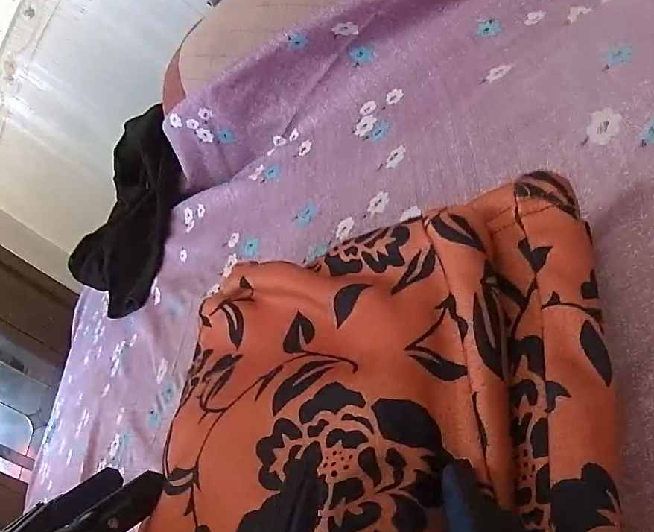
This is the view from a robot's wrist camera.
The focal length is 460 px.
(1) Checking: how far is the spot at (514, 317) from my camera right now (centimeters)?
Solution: Around 13.3 cm.
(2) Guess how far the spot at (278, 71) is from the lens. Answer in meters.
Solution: It's roughly 0.505 m from the lens.
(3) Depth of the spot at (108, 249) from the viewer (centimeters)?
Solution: 64.9 cm or so.
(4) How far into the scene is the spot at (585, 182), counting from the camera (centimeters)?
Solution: I'd estimate 18.9 cm.
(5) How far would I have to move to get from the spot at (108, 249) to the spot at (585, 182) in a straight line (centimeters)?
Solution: My estimate is 64.7 cm.
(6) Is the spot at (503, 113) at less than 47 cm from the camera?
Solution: yes
